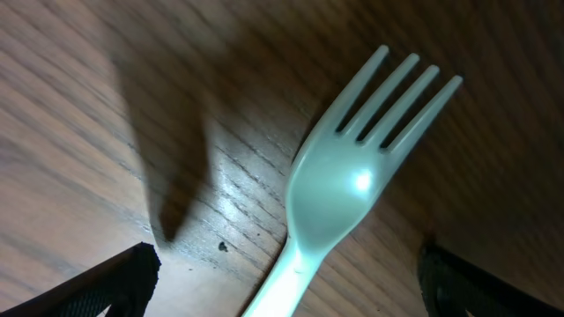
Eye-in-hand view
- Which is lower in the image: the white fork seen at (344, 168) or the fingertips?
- The fingertips.
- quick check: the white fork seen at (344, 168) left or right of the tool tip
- Right.
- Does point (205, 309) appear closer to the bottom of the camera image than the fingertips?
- Yes.
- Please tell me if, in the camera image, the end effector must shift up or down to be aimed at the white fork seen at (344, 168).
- Up.
